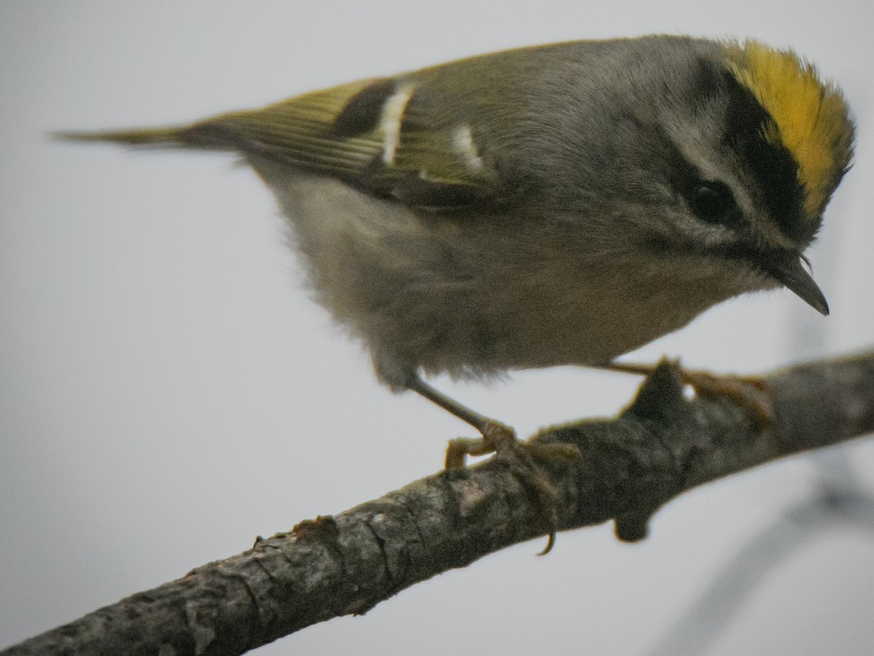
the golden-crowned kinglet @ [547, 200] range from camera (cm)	16
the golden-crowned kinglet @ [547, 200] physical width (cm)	4
